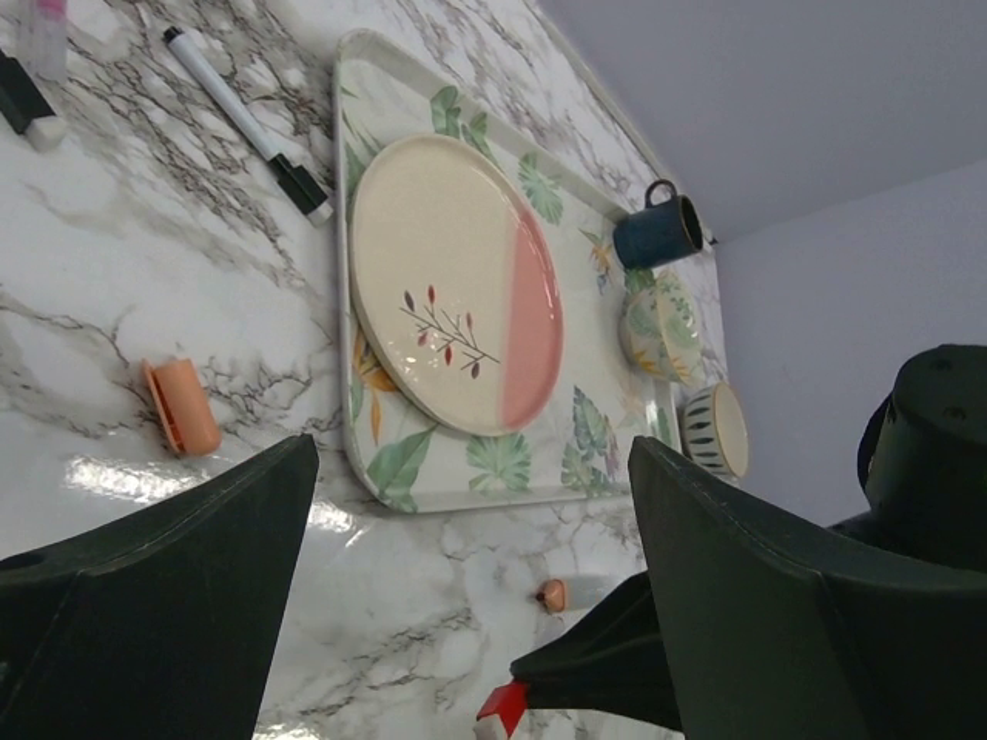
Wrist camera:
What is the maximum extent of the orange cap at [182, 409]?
3.9 cm

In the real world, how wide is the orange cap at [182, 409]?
1.9 cm

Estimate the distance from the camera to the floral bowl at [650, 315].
57.1 cm

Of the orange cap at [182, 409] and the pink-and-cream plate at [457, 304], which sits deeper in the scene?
The pink-and-cream plate

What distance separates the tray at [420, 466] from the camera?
36.1 cm

